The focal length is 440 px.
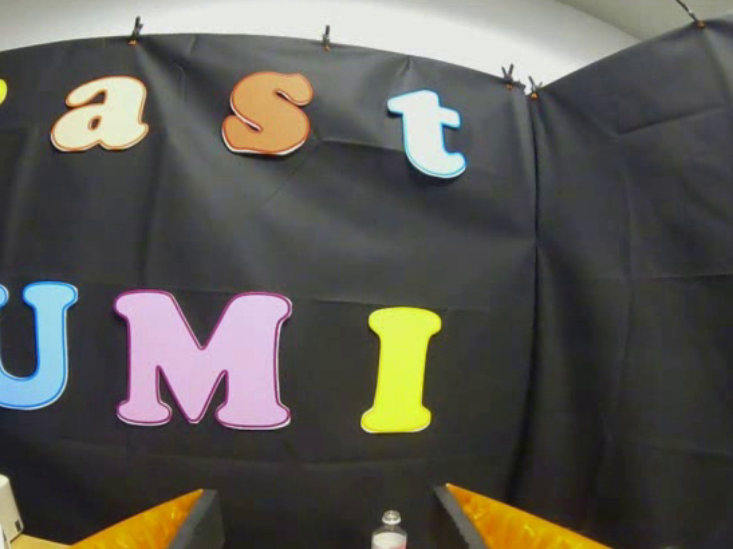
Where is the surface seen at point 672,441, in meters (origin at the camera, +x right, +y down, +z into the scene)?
(0.659, 0.372, 0.670)

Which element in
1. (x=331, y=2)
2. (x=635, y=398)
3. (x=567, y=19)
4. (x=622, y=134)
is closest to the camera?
(x=635, y=398)

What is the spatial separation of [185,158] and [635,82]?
1.20m

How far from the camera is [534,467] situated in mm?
927

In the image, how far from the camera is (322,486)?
0.82 metres

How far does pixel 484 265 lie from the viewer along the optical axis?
40.74 inches

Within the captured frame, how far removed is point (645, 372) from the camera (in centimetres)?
78.0

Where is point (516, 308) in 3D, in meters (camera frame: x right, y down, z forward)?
(0.383, 0.093, 1.044)

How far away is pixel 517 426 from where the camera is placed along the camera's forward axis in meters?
0.99

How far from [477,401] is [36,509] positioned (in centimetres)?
110.3

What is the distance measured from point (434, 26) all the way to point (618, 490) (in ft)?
5.36

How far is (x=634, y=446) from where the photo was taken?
740 mm

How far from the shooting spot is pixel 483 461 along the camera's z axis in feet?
3.10

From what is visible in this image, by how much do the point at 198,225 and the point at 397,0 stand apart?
3.864 feet

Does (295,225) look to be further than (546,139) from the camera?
No

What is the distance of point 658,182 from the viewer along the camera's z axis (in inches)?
33.50

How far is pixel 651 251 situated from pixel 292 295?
82.9cm

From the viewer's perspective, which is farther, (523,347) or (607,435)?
(523,347)

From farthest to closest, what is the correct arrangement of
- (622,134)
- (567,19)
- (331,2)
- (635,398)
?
(567,19) > (331,2) > (622,134) > (635,398)

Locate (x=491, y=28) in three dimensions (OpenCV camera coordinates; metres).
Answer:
(0.497, -1.064, 1.338)

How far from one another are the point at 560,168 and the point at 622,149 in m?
0.21

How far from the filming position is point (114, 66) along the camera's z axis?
82.4 centimetres
